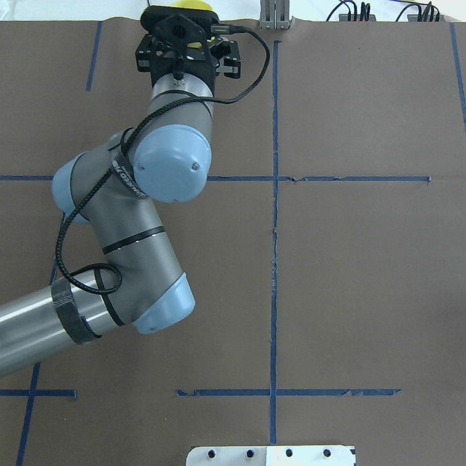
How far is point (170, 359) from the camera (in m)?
0.77
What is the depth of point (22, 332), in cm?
48.1
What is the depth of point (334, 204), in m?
0.88
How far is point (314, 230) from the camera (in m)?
0.86
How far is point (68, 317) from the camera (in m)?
0.49
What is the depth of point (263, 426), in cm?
73.5
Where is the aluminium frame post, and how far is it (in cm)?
(275, 15), 99.3 cm
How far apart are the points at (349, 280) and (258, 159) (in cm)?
30.1
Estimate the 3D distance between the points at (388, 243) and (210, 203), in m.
0.35
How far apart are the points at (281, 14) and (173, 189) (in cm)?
68.3
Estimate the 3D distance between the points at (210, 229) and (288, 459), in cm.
41.7
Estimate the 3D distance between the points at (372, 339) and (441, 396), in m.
0.14
